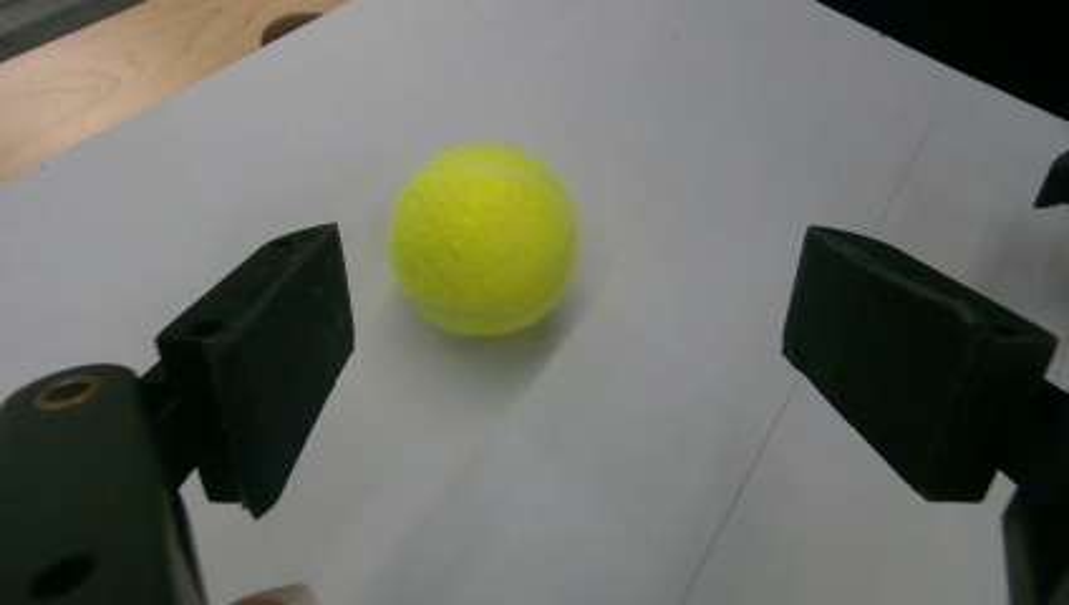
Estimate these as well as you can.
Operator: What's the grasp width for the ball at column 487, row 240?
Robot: 0.063 metres.
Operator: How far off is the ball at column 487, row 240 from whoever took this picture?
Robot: 0.165 metres.
